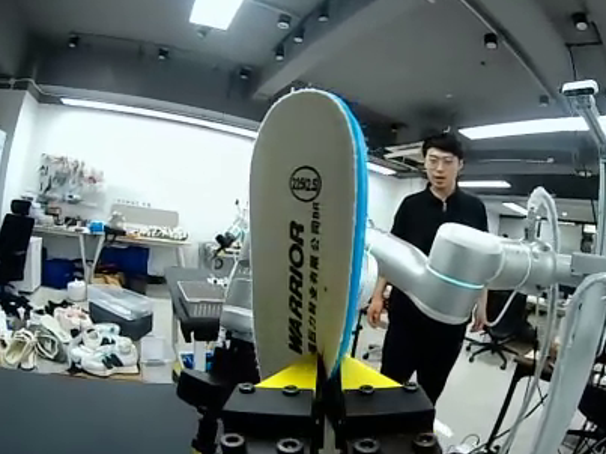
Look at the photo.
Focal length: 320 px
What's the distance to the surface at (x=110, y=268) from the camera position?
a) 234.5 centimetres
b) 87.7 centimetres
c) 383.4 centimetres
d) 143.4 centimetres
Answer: c)
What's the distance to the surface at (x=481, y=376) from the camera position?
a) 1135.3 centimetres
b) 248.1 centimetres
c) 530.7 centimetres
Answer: b)
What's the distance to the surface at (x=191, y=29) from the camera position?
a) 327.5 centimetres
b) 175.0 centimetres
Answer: a)
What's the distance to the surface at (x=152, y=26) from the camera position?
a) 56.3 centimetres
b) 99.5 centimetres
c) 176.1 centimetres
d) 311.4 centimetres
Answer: d)
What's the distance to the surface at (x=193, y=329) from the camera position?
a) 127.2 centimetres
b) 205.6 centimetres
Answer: a)
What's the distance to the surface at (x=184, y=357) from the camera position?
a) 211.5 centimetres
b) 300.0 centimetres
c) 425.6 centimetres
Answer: a)
